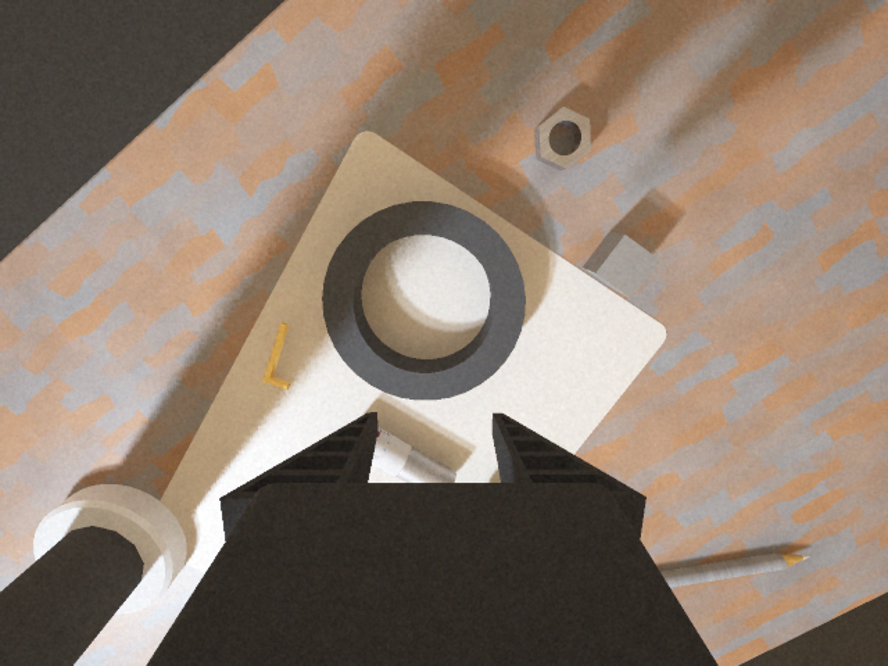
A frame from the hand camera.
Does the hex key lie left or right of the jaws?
left

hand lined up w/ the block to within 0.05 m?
no

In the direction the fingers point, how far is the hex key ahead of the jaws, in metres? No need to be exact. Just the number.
0.11

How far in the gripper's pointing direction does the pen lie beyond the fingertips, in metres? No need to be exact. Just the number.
0.10

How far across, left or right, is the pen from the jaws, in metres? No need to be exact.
right by 0.20

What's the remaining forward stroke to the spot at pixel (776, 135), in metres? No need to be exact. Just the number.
0.10

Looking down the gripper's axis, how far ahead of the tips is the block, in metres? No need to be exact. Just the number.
0.08

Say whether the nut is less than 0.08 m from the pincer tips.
no

